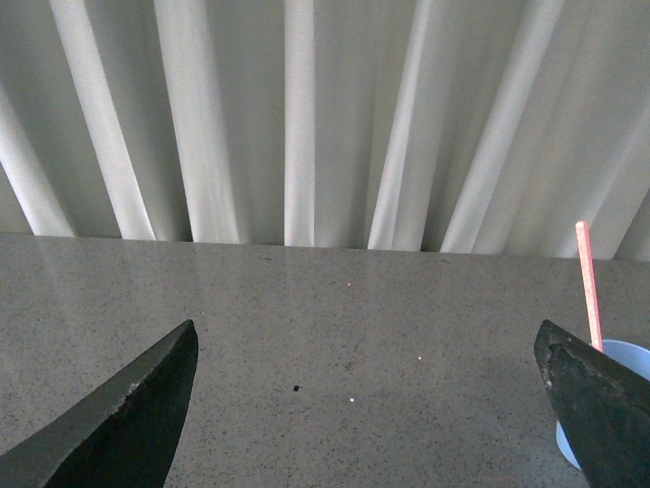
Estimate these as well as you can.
TCP line-up move for the cup at [633, 356] ... right: 24.8 cm, down: 17.4 cm
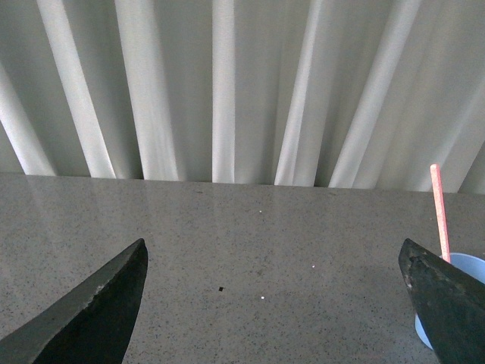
TCP line-up move for the blue cup at [470, 265] ... right: 24.7 cm, down: 17.4 cm
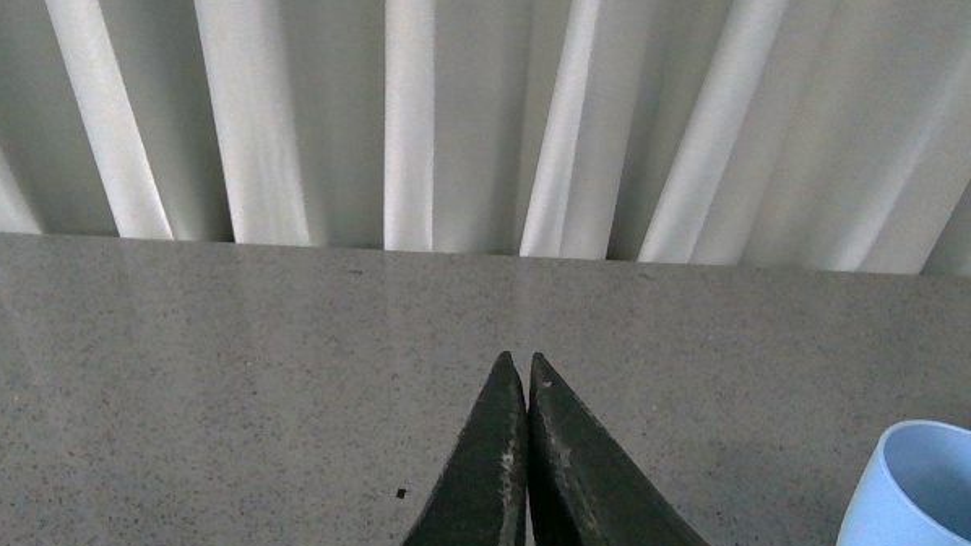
TCP line-up move for the cup at [903, 540] ... right: 20.1 cm, down: 20.0 cm
